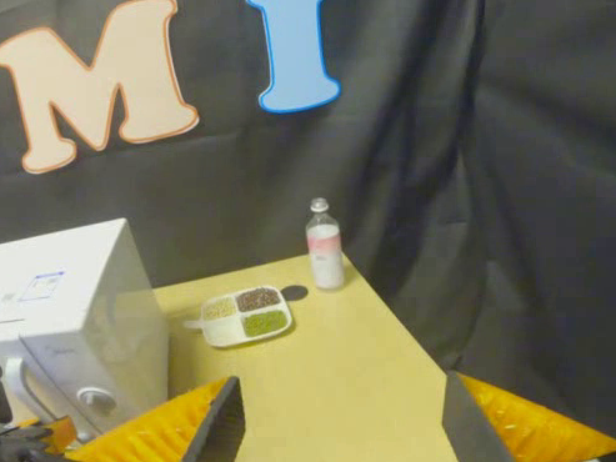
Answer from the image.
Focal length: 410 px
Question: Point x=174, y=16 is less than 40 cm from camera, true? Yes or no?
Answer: No.

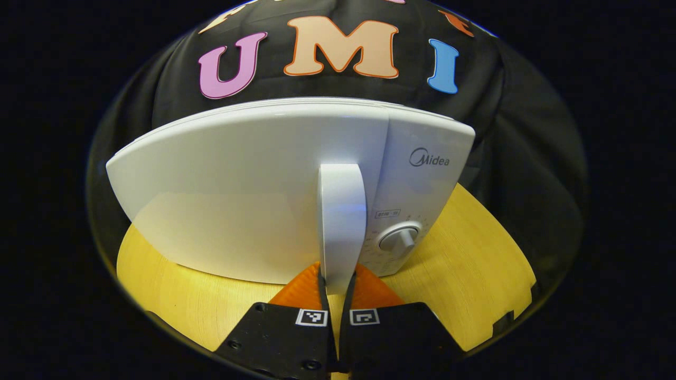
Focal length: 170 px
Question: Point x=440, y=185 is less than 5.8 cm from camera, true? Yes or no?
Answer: No.

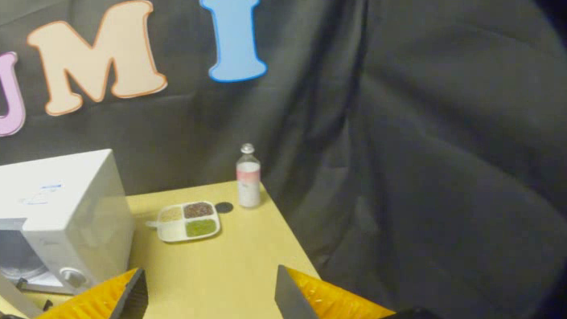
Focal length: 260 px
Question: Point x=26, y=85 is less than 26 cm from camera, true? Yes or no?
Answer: No.

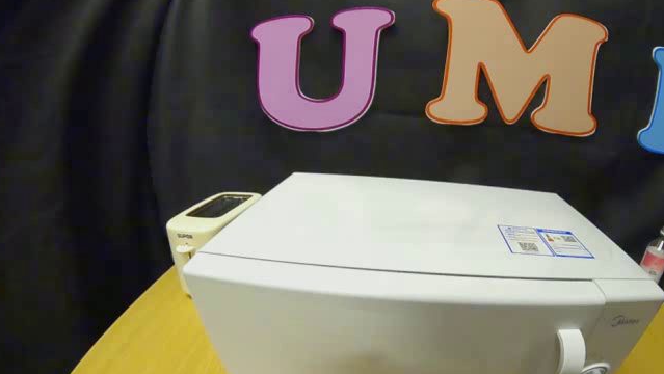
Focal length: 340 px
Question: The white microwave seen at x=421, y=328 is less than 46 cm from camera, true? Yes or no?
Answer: Yes.

